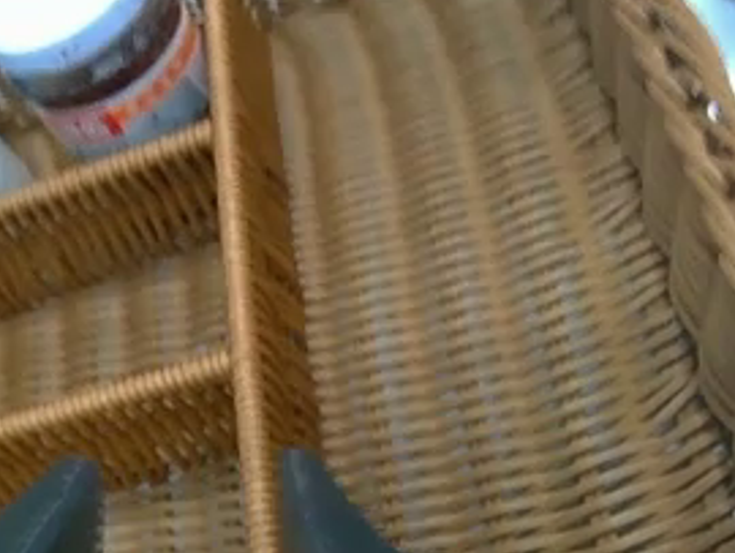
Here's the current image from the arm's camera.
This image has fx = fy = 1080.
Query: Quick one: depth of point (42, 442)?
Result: roughly 29.7 cm
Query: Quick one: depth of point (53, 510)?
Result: roughly 11.2 cm
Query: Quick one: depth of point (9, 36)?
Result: roughly 31.4 cm
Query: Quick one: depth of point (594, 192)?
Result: roughly 33.3 cm
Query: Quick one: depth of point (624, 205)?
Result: roughly 32.6 cm
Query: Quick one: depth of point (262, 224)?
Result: roughly 31.7 cm
